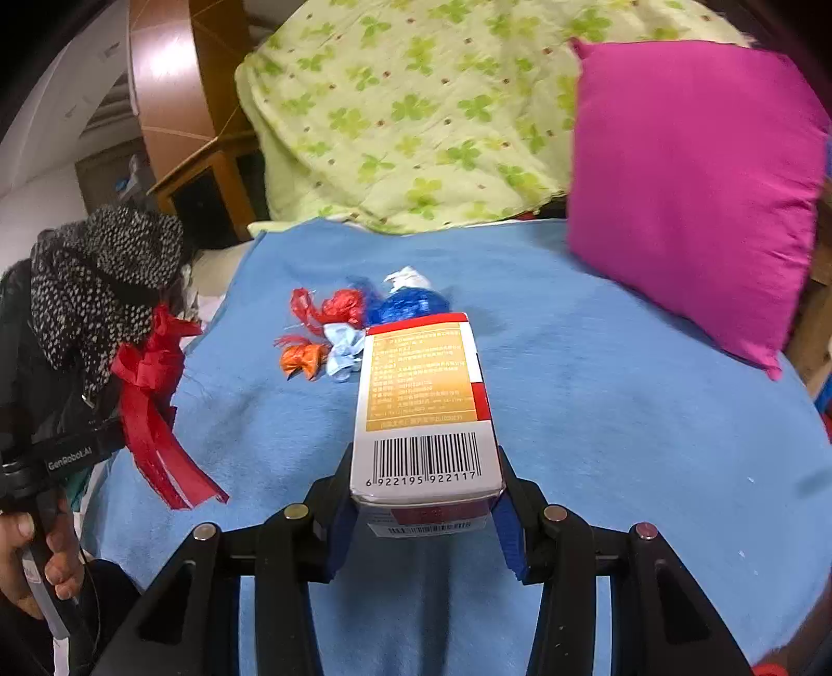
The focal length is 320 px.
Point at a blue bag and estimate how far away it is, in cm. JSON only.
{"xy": [411, 304], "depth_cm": 30.1}
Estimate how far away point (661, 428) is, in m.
0.206
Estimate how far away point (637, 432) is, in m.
0.210
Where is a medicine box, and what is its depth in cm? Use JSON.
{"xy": [424, 411], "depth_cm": 10.7}
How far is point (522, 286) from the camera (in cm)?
39.1
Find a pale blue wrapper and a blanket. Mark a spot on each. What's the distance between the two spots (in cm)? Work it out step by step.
Pale blue wrapper: at (343, 354), depth: about 33.1 cm
Blanket: at (624, 416), depth: about 22.5 cm
Gap across the image: about 25.6 cm
Depth gap = 33.1 - 22.5 = 10.6 cm
Total distance = sqrt(gap across the image^2 + depth gap^2) = sqrt(25.6^2 + 10.6^2) = 27.7 cm
